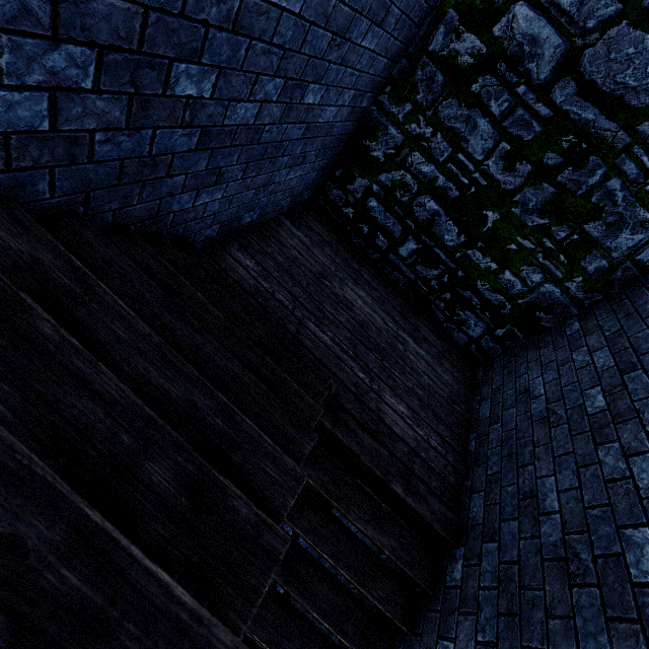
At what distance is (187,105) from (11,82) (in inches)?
35.4

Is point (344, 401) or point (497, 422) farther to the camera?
point (497, 422)

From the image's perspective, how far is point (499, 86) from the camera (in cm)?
371

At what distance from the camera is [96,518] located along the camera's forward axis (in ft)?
2.56

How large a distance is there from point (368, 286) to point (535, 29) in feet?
10.9

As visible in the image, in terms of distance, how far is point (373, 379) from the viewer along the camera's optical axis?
3893 mm

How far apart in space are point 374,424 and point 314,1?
139 inches

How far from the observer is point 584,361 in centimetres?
372

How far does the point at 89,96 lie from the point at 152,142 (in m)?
0.48

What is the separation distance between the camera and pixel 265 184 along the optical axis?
3.60 m

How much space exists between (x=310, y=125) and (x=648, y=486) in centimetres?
423

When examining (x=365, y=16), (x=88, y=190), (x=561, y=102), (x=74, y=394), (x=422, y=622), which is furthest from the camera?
(x=561, y=102)

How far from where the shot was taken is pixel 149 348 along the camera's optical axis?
1479mm

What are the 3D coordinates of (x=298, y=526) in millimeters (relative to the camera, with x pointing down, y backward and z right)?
(1781, -2857, -228)

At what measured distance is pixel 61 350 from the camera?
1.12 metres

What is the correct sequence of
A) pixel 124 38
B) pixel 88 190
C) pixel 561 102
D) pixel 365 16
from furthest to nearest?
pixel 561 102 > pixel 365 16 > pixel 88 190 > pixel 124 38

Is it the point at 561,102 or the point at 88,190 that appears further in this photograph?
the point at 561,102

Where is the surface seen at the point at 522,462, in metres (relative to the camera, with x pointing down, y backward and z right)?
(1.43, -3.35, 2.05)

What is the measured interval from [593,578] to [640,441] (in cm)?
114

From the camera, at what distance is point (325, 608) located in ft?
9.21

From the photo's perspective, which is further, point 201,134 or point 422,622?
point 422,622

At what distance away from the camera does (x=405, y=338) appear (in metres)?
4.77

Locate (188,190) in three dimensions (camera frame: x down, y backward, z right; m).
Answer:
(-1.07, -2.57, -1.08)
